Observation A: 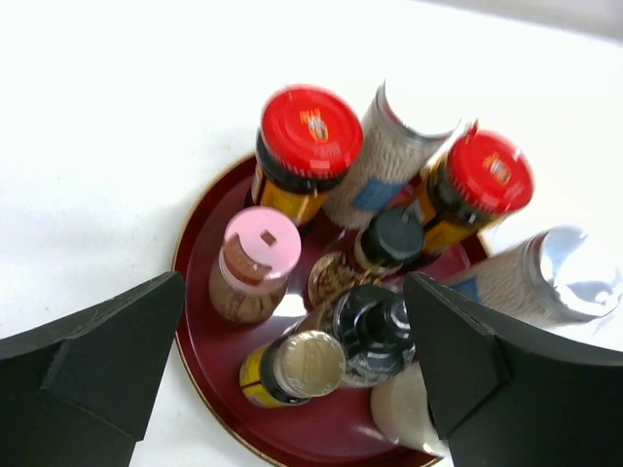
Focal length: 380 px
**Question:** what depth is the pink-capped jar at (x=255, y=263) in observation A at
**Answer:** 22.2 centimeters

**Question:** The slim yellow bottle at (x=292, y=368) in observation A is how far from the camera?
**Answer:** 16.3 centimeters

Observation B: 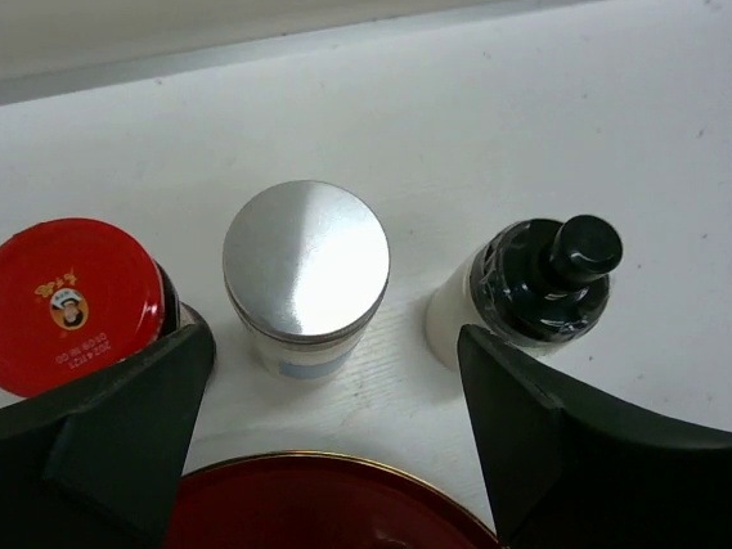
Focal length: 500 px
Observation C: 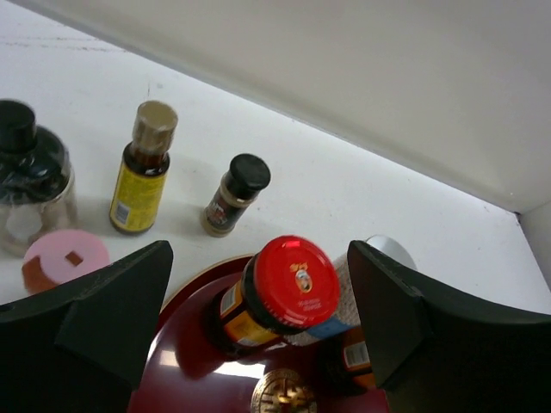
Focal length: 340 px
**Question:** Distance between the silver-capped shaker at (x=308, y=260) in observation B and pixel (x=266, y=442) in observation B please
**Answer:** 16.3 centimeters

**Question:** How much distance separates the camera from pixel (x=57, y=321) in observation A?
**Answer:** 9.5 centimeters

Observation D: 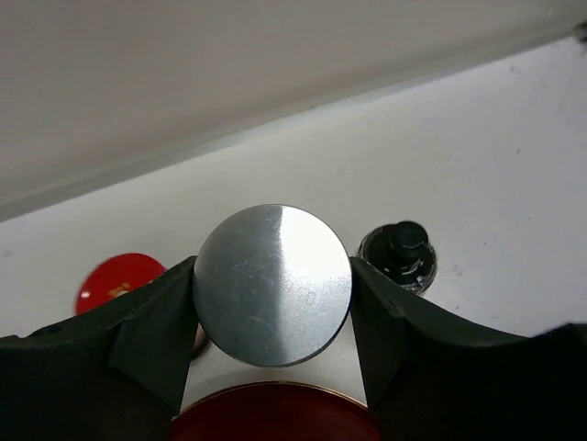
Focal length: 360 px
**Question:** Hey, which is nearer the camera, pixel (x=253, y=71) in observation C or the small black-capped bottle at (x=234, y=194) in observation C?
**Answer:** the small black-capped bottle at (x=234, y=194) in observation C

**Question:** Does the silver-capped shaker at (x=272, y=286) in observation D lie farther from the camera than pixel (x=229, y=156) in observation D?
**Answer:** no

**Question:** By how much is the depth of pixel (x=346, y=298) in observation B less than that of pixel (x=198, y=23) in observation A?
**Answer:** 26.1 centimeters

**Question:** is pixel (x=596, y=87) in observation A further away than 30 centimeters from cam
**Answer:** yes

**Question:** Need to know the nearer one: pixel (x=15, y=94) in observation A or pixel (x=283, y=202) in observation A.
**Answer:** pixel (x=283, y=202) in observation A

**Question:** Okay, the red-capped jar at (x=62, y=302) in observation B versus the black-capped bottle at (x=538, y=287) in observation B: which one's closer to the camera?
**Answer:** the red-capped jar

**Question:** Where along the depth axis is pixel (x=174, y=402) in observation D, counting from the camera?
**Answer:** 11.2 centimeters

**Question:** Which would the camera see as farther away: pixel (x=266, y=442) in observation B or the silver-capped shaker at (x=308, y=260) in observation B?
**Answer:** pixel (x=266, y=442) in observation B

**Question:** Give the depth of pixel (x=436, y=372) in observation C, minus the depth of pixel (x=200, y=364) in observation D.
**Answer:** -27.3 centimeters

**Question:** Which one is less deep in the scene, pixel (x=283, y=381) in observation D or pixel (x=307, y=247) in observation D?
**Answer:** pixel (x=307, y=247) in observation D

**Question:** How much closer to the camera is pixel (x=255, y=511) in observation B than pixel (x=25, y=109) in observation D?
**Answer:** 8.3 centimeters

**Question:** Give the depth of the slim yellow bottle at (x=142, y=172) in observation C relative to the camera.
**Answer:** 26.0 centimeters

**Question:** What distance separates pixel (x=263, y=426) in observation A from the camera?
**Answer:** 28.6 centimeters

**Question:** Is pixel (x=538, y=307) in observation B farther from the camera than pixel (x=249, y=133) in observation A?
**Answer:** no

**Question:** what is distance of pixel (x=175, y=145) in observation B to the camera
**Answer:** 34.0 centimeters

